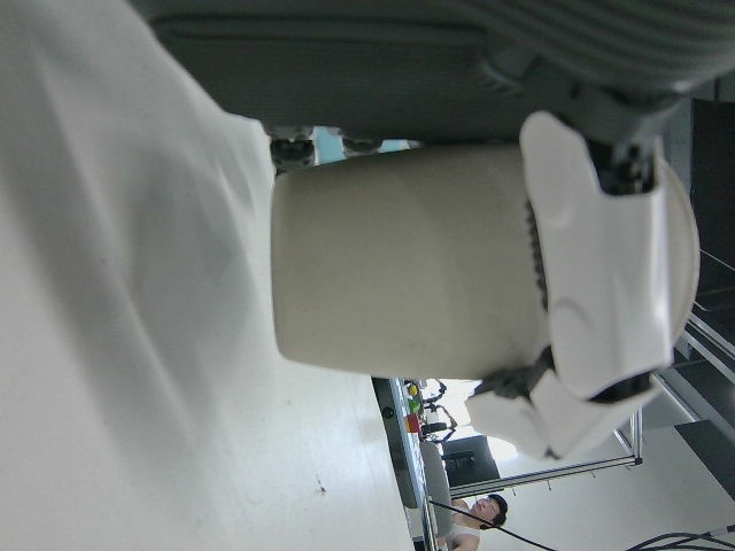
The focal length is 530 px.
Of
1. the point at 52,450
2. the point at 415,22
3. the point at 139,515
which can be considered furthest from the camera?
the point at 139,515

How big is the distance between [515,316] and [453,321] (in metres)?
0.013

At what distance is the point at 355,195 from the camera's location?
0.388 ft

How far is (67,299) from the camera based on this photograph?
0.357 ft

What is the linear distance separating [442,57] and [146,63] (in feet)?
0.425

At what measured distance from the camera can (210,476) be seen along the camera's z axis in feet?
0.517

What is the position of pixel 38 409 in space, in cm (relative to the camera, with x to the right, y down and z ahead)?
(-5.9, 2.4, 9.5)

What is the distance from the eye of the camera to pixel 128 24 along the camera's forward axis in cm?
16.3

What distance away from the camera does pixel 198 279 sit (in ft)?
0.585

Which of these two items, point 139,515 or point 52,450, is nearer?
point 52,450

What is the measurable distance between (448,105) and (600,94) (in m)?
0.028

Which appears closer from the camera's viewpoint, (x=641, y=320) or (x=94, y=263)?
(x=641, y=320)

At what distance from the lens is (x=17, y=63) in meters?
0.108

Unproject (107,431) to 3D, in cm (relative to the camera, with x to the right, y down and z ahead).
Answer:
(-5.6, 3.4, 11.4)

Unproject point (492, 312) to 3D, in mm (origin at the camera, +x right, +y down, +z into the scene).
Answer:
(25, 8, 110)

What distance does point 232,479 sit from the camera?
0.569 feet

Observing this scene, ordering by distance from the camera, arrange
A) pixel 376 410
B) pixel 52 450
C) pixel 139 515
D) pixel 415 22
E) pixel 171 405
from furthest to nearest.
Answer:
pixel 376 410 → pixel 171 405 → pixel 139 515 → pixel 52 450 → pixel 415 22

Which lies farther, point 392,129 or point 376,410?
point 376,410

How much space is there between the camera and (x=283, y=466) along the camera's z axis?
228 mm

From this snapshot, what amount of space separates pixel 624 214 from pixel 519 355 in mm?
44

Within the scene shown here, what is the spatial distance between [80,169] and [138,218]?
2.5 cm

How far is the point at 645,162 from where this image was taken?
0.245ft

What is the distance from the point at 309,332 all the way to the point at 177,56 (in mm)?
64
